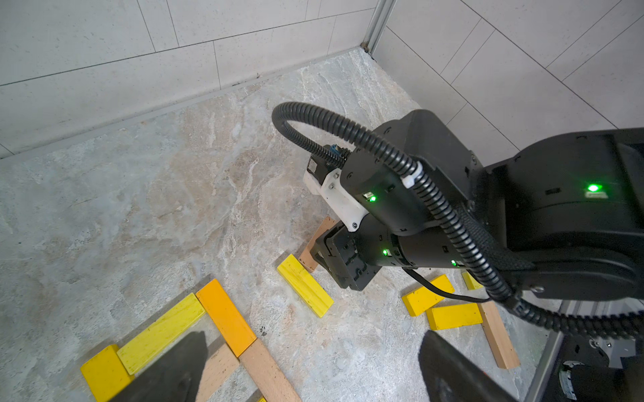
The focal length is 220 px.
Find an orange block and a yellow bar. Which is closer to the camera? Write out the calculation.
Orange block: at (238, 334), depth ~ 27.2 cm
Yellow bar: at (104, 372), depth ~ 23.4 cm
Comparison: 23.4 < 27.2
Closer: yellow bar
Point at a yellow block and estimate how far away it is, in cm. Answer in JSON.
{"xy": [137, 353], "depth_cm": 24.5}
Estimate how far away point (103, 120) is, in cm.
36.0
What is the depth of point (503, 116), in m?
0.518
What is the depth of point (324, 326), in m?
0.312
